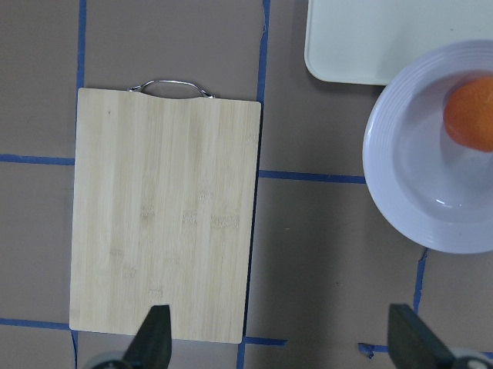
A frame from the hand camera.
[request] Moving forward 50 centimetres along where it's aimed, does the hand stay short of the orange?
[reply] No
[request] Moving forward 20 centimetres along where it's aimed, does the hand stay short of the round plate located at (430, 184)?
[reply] Yes
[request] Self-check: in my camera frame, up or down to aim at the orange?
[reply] Up
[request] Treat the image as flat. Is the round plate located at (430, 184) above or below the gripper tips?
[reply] Above
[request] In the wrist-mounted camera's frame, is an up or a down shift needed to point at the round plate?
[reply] Up
